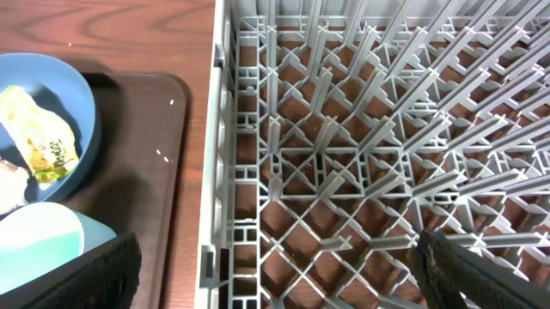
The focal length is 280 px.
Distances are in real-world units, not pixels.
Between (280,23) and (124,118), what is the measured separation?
0.24 meters

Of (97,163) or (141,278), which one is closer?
(141,278)

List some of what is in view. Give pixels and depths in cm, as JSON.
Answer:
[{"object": "grey rack", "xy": [344, 154], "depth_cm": 32.3}]

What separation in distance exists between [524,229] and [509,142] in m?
0.10

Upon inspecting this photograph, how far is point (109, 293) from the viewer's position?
8.0 centimetres

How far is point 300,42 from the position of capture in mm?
384

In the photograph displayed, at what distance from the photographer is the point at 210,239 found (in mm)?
208

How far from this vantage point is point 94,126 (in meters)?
0.29

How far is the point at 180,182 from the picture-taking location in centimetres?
32.2

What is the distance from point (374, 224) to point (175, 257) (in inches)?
8.47

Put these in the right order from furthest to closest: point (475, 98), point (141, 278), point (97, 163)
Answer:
point (475, 98) > point (97, 163) > point (141, 278)

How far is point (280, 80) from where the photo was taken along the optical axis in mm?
363

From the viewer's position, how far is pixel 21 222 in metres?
0.23

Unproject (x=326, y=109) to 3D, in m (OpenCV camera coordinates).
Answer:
(0.068, -0.055, 0.352)

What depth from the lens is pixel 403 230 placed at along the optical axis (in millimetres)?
294

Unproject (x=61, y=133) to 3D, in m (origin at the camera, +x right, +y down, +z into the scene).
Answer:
(-0.242, -0.023, 0.318)

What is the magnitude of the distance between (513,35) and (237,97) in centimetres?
32.1

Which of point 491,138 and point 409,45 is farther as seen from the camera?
point 491,138
